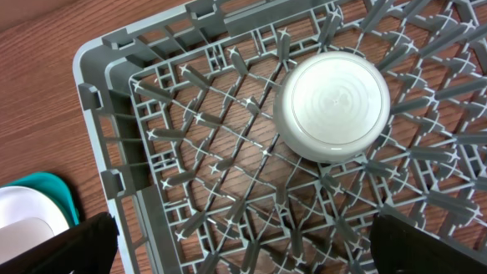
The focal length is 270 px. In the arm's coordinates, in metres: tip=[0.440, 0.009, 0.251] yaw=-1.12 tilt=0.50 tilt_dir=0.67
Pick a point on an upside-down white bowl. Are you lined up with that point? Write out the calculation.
Upside-down white bowl: pixel (333, 104)
Spot straight below the gripper: (267, 168)
Error right in the picture ≈ 0.064 m
Error up in the picture ≈ 0.067 m
Picture right, in the arm's axes = (cos(yaw), sin(yaw)) = (cos(-1.12), sin(-1.12)) = (0.436, -0.900)
Picture up, in the arm's axes = (-sin(yaw), cos(yaw)) = (0.900, 0.436)
Move = error right * picture right + error up * picture up = 0.064 * (0.436, -0.900) + 0.067 * (0.900, 0.436) = (0.088, -0.028) m
New position = tip + move = (0.440, 0.009) + (0.088, -0.028) = (0.528, -0.019) m
Distance to move = sqrt(0.088^2 + (-0.028)^2) = 0.092 m
Lined up (within 0.02 m)? 0.092 >= 0.02, so no
